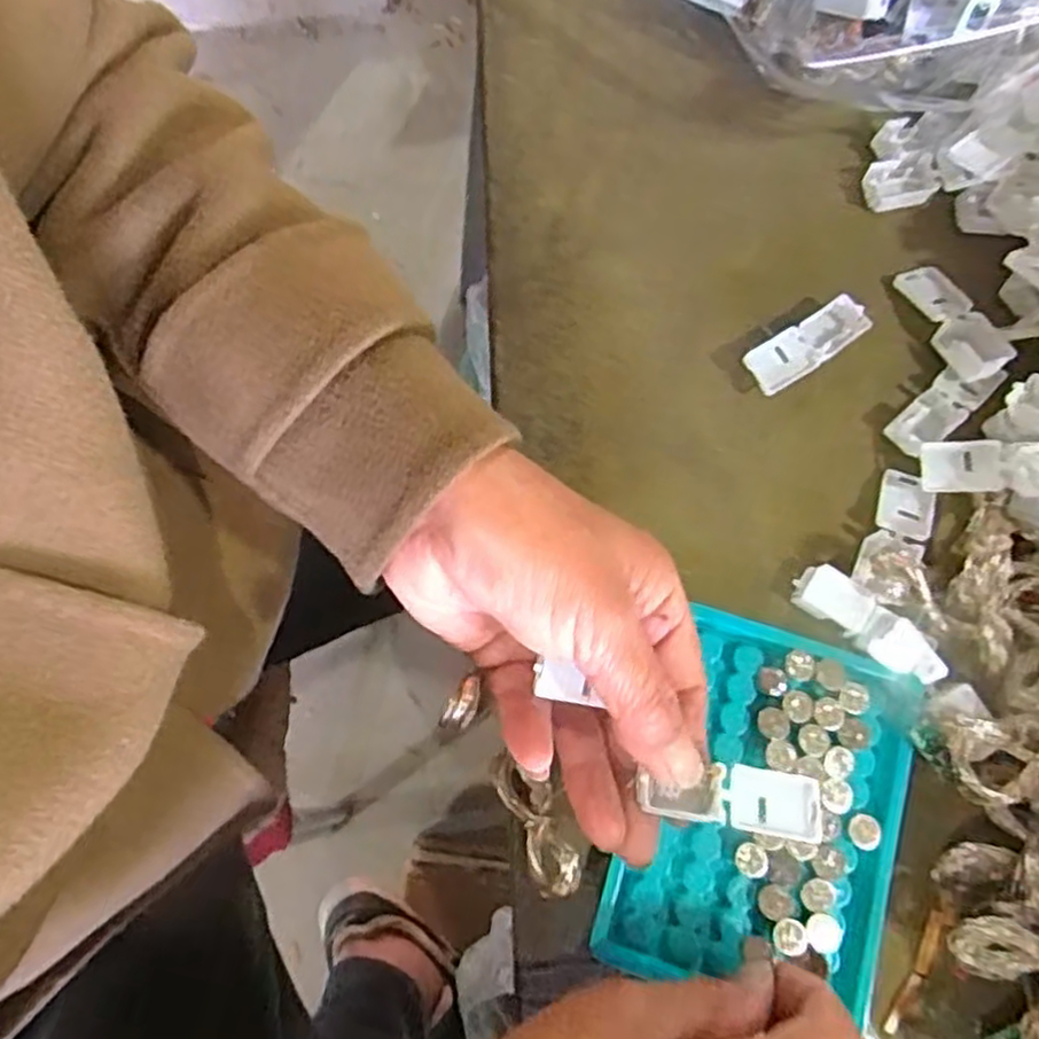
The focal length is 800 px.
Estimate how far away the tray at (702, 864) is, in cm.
28.6
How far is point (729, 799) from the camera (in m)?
0.247
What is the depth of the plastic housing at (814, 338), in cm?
32.7
